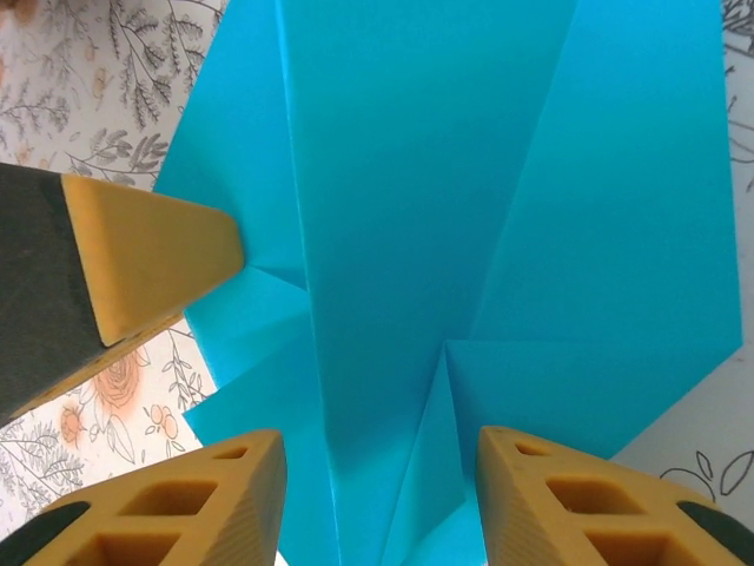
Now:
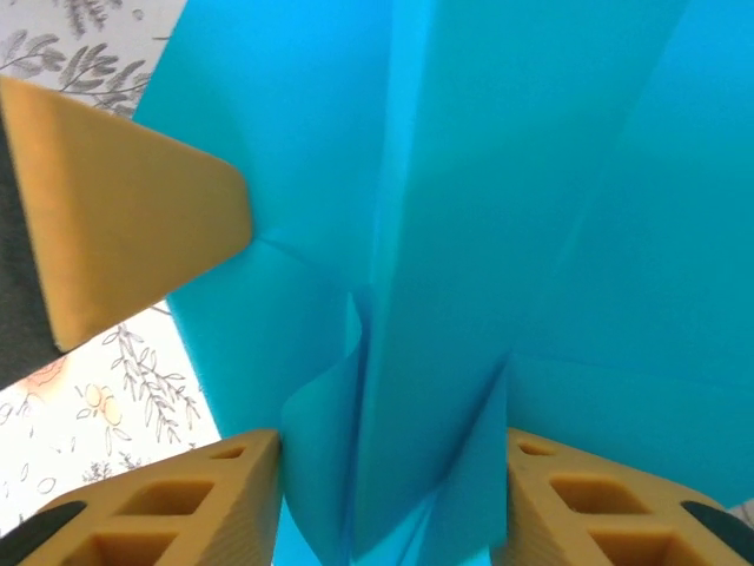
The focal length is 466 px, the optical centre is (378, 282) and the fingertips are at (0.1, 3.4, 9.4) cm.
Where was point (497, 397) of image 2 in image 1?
[440, 383]
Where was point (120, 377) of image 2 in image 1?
[176, 398]
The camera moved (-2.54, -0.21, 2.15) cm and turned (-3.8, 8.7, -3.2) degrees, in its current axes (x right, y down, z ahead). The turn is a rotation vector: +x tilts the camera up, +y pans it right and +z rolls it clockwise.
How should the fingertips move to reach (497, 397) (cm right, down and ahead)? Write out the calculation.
Match in image 1: (440, 383)
Lens distortion: small
Corrected for the turn = (440, 383) rotated by (3.8, -8.7, 3.2) degrees = (364, 352)
Parallax in x = 364 - 497 = -133 px
Pixels from centre = 364 - 378 = -14 px
Depth = (focal length × move right - pixels from centre × move ahead) / parallax = (466 × (-2.54) - (-14) × 2.15) / (-133) = (-1183.64 - (-30.1)) / (-133) = -1153.54 / (-133) = 8.7 cm
Right of the camera = (x - centre x) × depth / focal length = (497 - 378) × 8.7 / 466 = 2.2 cm
Down from the camera = (y - centre y) × depth / focal length = (397 - 282) × 8.7 / 466 = 2.1 cm
Offset = (right, down, depth) - fingertips = (2.2, 2.1, 8.7) - (0.1, 3.4, 9.4) = (2.1, -1.3, -0.7) cm
Is that point where the fingertips would close? maybe
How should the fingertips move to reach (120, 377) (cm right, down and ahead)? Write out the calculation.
Match in image 1: (176, 398)
Lens distortion: small
Corrected for the turn = (176, 398) rotated by (3.8, -8.7, 3.2) degrees = (83, 360)
Parallax in x = 83 - 120 = -37 px
Pixels from centre = 83 - 378 = -295 px
Depth = (focal length × move right - pixels from centre × move ahead) / parallax = (466 × (-2.54) - (-295) × 2.15) / (-37) = (-1183.64 - (-634.25)) / (-37) = -549.39 / (-37) = 14.8 cm
Right of the camera = (x - centre x) × depth / focal length = (120 - 378) × 14.8 / 466 = -8.2 cm
Down from the camera = (y - centre y) × depth / focal length = (377 - 282) × 14.8 / 466 = 3.0 cm
Offset = (right, down, depth) - fingertips = (-8.2, 3.0, 14.8) - (0.1, 3.4, 9.4) = (-8.3, -0.4, 5.4) cm
Is that point where the fingertips would close? no
